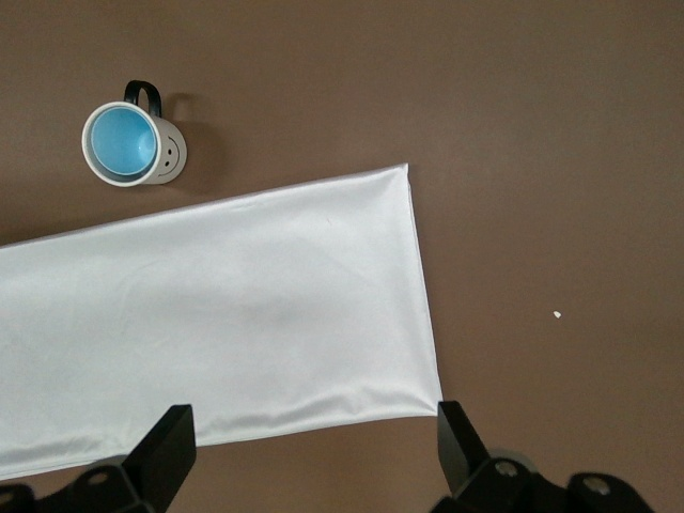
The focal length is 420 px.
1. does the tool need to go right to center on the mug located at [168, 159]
No
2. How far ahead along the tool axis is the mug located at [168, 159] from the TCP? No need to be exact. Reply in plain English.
The axial distance from the jaws to the mug located at [168, 159] is 36 cm.
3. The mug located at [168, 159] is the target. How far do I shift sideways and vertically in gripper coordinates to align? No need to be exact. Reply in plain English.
The sideways and vertical offset from the gripper's axis to the mug located at [168, 159] is 20 cm to the left and 14 cm up.
